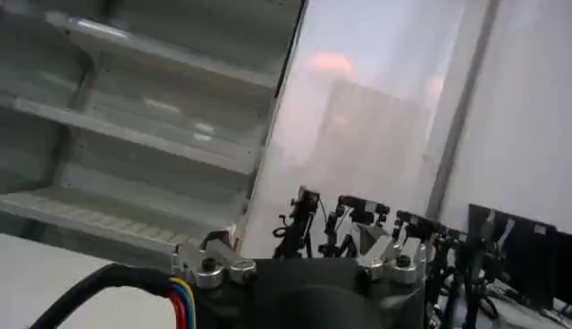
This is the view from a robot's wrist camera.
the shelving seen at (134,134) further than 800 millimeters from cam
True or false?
True
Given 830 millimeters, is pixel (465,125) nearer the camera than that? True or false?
False
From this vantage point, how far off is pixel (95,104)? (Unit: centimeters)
Roughly 142.7 centimeters
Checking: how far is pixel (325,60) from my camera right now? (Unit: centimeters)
Roughly 171.7 centimeters
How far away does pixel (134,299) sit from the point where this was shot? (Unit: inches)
Roughly 23.0 inches
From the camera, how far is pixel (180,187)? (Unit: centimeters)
Roughly 144.2 centimeters
